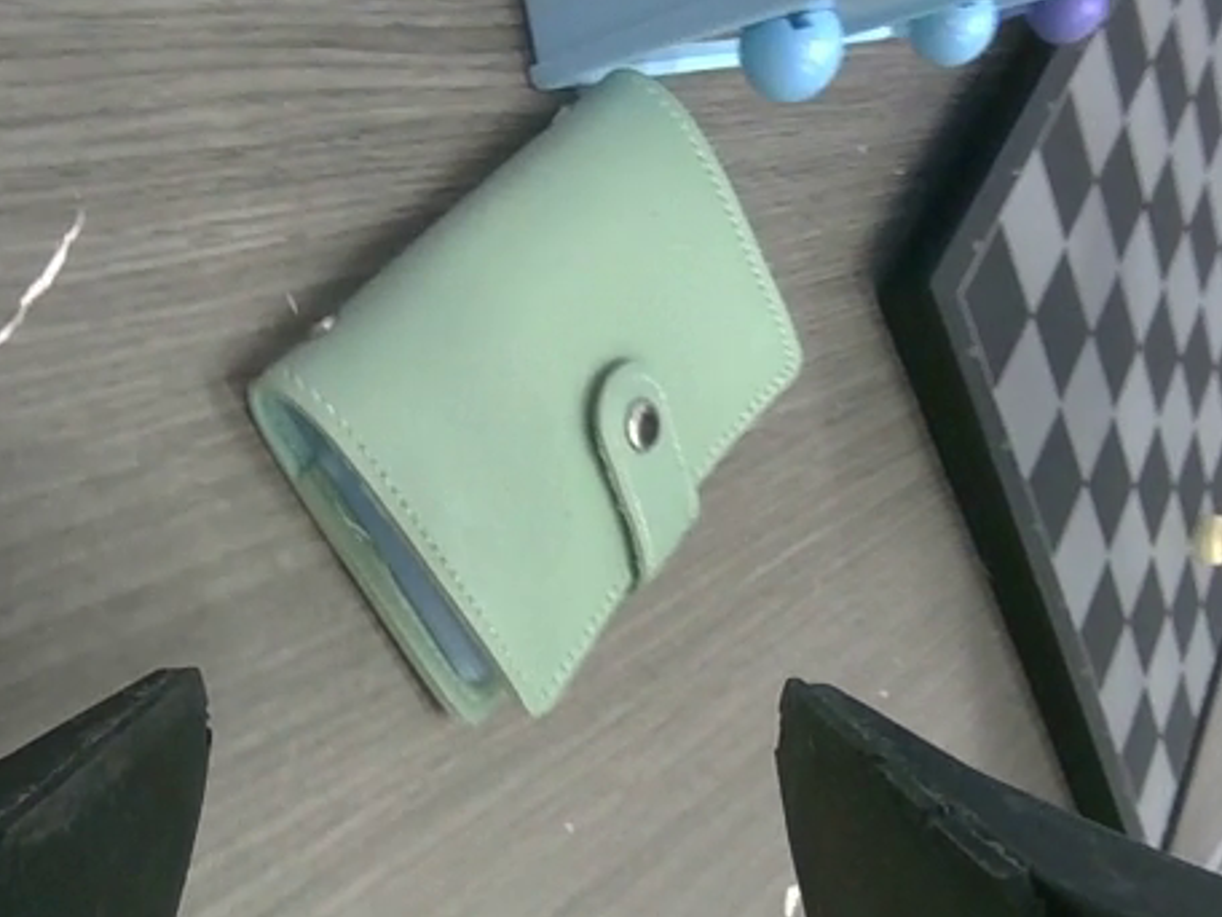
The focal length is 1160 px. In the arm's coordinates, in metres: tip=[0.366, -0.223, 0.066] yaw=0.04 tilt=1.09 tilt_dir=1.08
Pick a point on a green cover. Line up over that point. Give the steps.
Green cover: pixel (521, 398)
Where the gripper would land: (263, 670)
Offset right in the image ≈ 0.037 m
Offset up in the image ≈ 0.046 m
Image right, in the arm's axes = (cos(yaw), sin(yaw)) = (cos(0.04), sin(0.04)) = (0.999, 0.040)
Image up, in the arm's axes = (-sin(yaw), cos(yaw)) = (-0.040, 0.999)
Move = offset right × image right + offset up × image up = 0.037 × (0.999, 0.040) + 0.046 × (-0.040, 0.999) = (0.035, 0.047) m
Target = tip + move = (0.366, -0.223) + (0.035, 0.047) = (0.401, -0.176) m
Distance to move = √(0.035² + 0.047²) = 0.059 m
Lined up already (within 0.02 m)? 0.059 ≥ 0.02, so no
